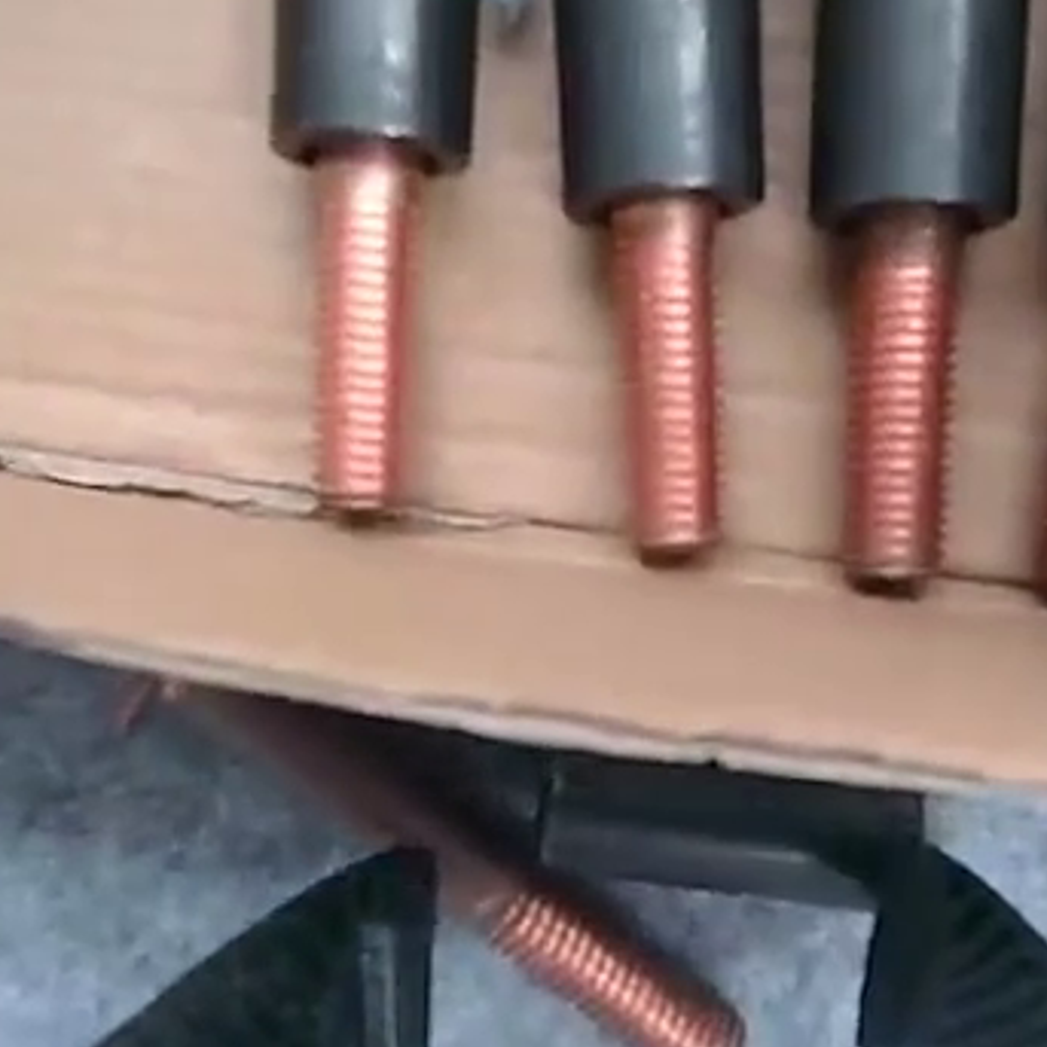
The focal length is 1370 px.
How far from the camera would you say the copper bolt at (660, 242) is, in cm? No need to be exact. 11 centimeters.
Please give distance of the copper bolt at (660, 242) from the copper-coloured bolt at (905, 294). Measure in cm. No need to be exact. 2 centimeters.
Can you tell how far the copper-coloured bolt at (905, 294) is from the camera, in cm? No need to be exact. 11 centimeters.
